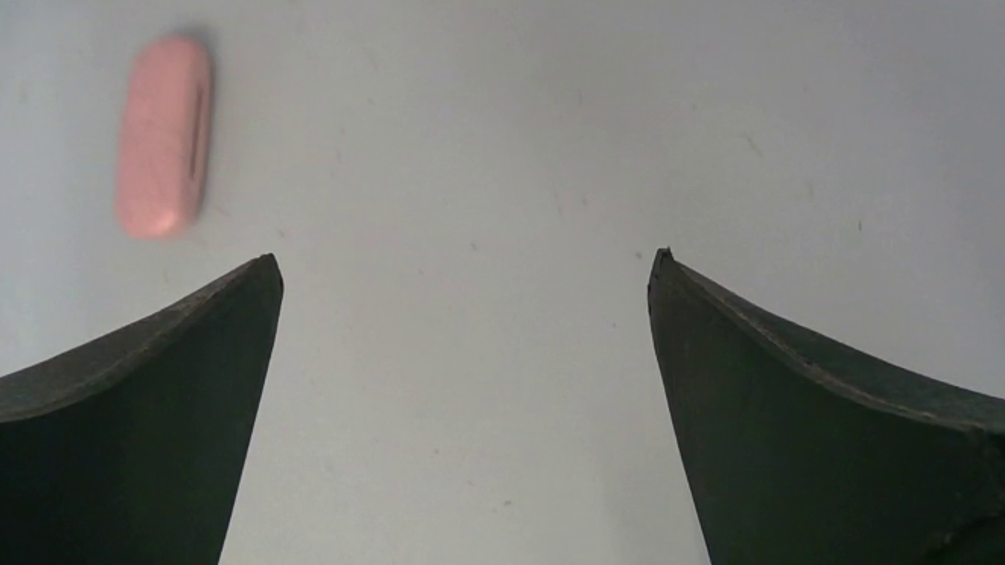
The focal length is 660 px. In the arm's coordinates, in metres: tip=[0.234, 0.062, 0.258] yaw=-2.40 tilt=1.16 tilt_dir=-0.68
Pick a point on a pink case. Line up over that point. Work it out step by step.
Pink case: pixel (165, 137)
Spot straight below the gripper: (603, 326)
Error right in the picture ≈ -0.303 m
Error up in the picture ≈ 0.140 m
Picture right, in the arm's axes = (cos(yaw), sin(yaw)) = (cos(-2.40), sin(-2.40)) = (-0.737, -0.675)
Picture up, in the arm's axes = (-sin(yaw), cos(yaw)) = (0.675, -0.737)
Move = error right · picture right + error up · picture up = -0.303 · (-0.737, -0.675) + 0.140 · (0.675, -0.737) = (0.318, 0.101) m
Goal = tip + move = (0.234, 0.062) + (0.318, 0.101) = (0.552, 0.163) m
Length of the move = √(0.318² + 0.101²) = 0.334 m
Lined up already (within 0.02 m)? 0.334 ≥ 0.02, so no
